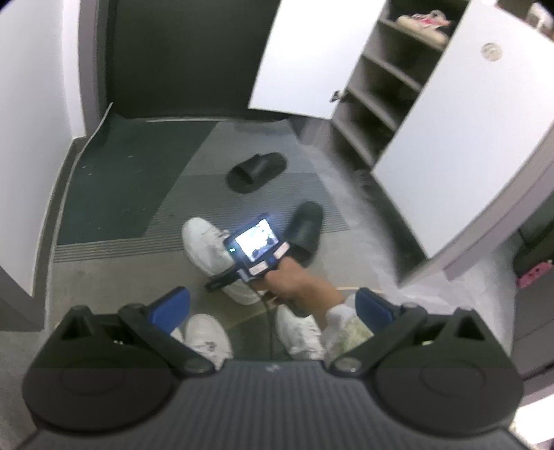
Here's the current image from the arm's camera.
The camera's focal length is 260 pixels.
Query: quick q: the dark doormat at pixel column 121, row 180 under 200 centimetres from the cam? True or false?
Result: True.
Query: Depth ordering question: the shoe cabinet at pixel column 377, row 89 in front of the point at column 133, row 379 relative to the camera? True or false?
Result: False.
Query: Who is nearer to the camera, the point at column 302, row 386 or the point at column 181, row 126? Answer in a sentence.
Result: Weighing the point at column 302, row 386 against the point at column 181, row 126 for camera distance, the nearer is the point at column 302, row 386.
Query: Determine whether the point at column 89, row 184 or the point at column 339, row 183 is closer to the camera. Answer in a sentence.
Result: Weighing the point at column 89, row 184 against the point at column 339, row 183 for camera distance, the nearer is the point at column 89, row 184.
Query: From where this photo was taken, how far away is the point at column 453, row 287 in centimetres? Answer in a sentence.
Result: From where the picture was taken, the point at column 453, row 287 is about 92.8 centimetres away.
